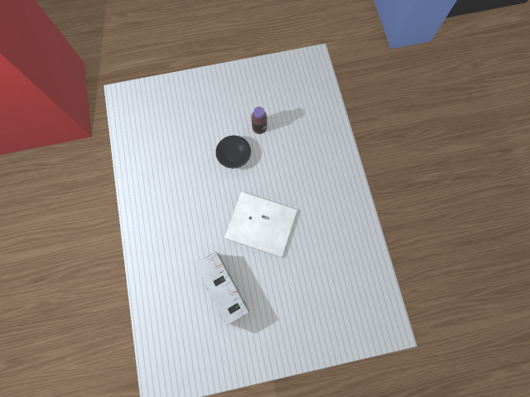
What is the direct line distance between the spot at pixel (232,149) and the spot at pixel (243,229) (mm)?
249 mm

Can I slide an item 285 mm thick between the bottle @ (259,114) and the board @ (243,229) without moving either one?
Nope

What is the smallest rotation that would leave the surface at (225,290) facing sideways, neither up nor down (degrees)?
90 degrees

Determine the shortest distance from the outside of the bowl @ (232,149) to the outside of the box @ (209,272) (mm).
246 mm

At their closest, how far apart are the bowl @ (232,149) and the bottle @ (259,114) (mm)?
44 mm

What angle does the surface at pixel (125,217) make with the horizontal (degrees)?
0 degrees

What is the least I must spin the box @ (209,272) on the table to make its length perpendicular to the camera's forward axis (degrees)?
60 degrees

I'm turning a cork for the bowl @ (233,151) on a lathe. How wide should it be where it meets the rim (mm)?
101 mm

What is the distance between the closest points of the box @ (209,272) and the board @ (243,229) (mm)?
47 mm

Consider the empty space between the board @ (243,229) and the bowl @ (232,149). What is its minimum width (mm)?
69 mm

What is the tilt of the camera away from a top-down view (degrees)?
15 degrees

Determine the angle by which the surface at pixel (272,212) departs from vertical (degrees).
89 degrees

